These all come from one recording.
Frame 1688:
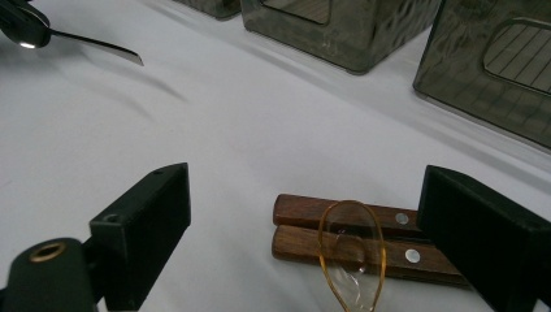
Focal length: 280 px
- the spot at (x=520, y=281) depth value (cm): 6
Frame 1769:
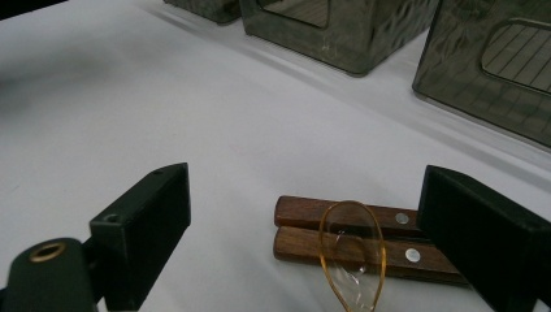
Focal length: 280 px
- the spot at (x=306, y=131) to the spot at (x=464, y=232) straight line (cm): 13
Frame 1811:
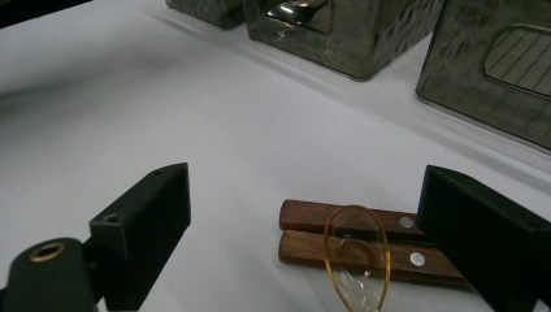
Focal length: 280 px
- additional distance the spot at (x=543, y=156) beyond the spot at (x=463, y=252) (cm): 9
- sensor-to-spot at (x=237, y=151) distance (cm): 19
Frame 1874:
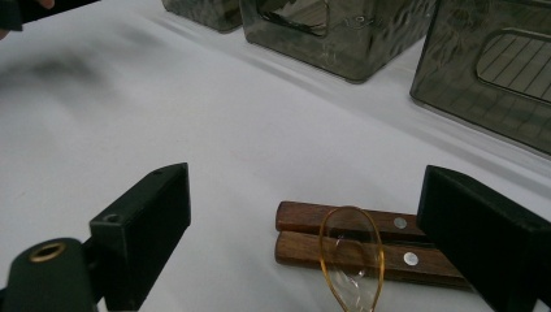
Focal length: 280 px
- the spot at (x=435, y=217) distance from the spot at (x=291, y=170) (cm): 10
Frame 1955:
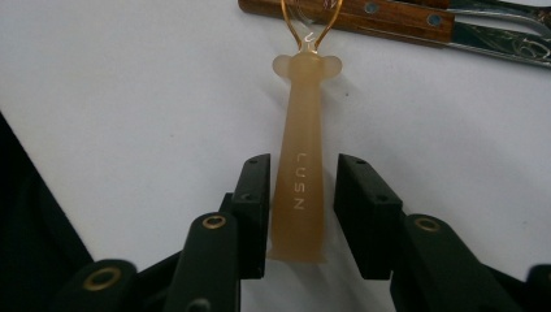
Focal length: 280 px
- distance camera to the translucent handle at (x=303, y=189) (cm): 8
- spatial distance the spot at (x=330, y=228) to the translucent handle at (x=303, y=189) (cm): 2
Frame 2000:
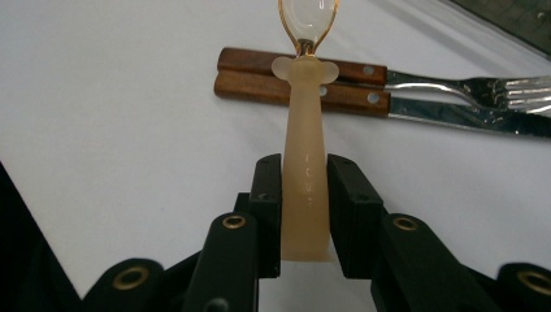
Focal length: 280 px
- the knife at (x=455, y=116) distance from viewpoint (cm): 15
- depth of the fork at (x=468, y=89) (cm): 15
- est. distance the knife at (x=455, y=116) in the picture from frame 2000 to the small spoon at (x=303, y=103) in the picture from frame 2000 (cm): 10
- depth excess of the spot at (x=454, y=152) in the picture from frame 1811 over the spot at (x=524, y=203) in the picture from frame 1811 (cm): 3
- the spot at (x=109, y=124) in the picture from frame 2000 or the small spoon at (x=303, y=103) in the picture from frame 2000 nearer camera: small spoon at (x=303, y=103) in the picture from frame 2000
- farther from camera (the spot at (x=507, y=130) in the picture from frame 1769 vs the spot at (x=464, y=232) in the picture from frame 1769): spot at (x=507, y=130) in the picture from frame 1769
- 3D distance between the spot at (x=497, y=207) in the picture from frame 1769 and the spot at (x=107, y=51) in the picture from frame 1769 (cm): 37
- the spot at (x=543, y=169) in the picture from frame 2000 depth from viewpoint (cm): 13
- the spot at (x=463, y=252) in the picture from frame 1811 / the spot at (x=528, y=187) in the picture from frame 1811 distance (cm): 11
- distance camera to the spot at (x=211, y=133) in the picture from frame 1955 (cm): 12
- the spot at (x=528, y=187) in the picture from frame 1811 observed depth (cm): 15
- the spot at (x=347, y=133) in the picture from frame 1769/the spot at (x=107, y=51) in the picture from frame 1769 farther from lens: spot at (x=107, y=51) in the picture from frame 1769
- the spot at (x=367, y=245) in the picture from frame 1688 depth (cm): 13
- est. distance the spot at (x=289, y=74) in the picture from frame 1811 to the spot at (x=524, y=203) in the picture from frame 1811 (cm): 18
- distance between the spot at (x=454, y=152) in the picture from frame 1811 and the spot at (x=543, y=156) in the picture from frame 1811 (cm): 5
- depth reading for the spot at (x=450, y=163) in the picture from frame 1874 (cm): 17
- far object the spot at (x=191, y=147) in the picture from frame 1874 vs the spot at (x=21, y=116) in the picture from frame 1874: spot at (x=21, y=116) in the picture from frame 1874
